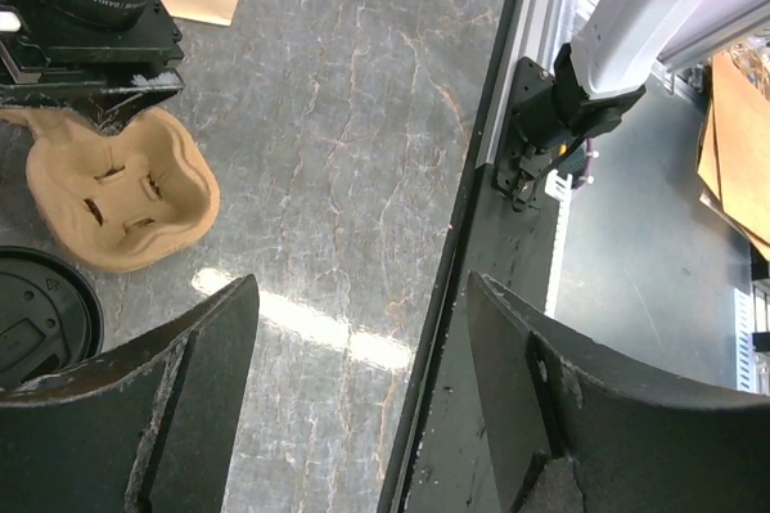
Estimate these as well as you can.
[request] Camera distance of the lid?
[reply] 9.6 inches
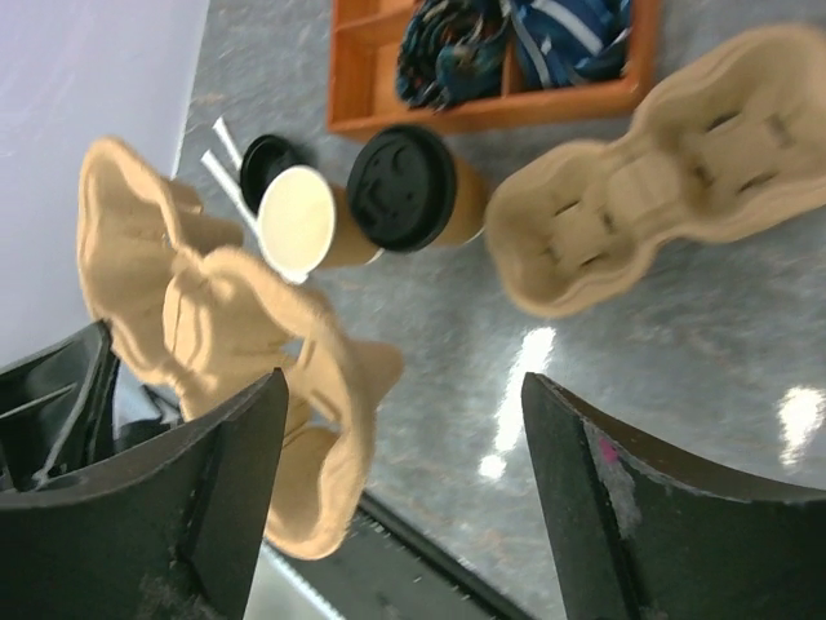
[request] Camera distance of the black lid at column 403, row 175?
[reply] 13.4 inches
